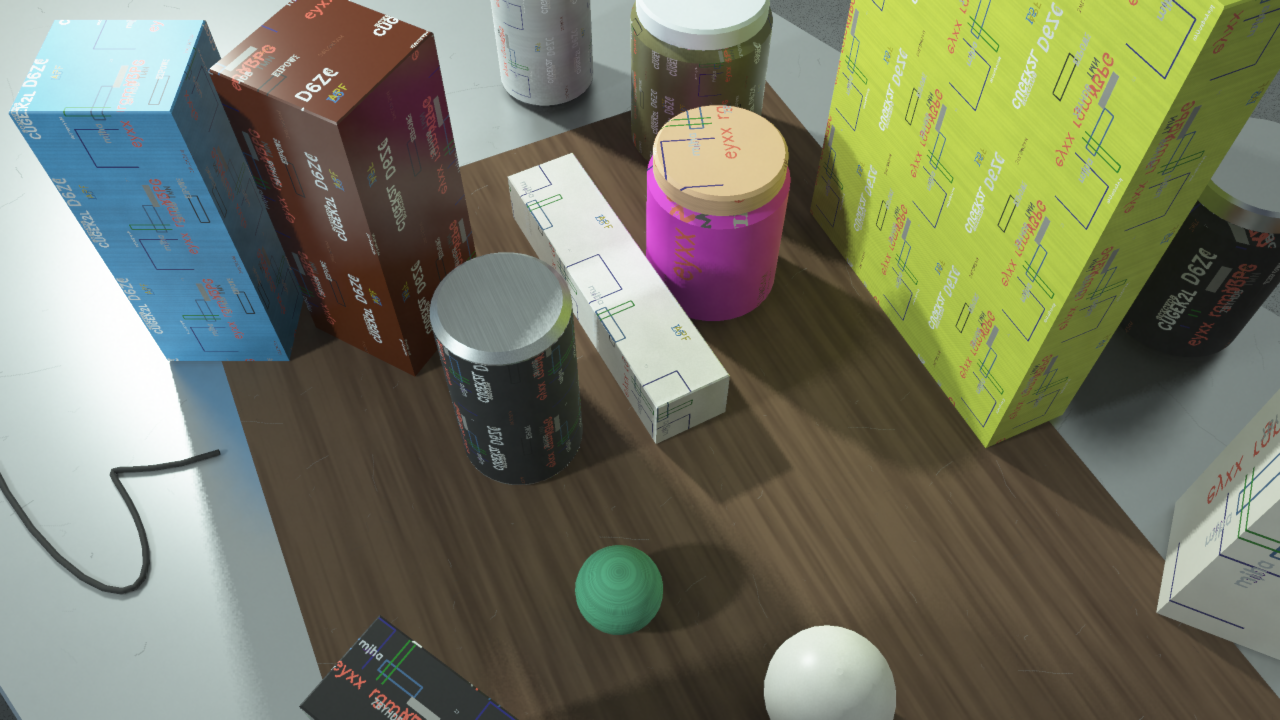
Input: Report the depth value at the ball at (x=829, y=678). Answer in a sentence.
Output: The camera sees the ball at (x=829, y=678) at a depth of 44.9 cm.
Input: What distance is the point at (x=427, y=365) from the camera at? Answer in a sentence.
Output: Measured from the camera, the point at (x=427, y=365) is 61.2 cm away.
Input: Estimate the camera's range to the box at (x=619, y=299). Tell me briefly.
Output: The box at (x=619, y=299) is at a depth of 59.3 cm.
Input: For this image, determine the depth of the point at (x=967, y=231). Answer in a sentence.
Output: Judging by eye, the point at (x=967, y=231) is 52.4 cm from the camera.
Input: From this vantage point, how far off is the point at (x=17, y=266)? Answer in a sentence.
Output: The camera is separated from the point at (x=17, y=266) by 65.5 cm.
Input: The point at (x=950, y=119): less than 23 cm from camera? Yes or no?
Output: No
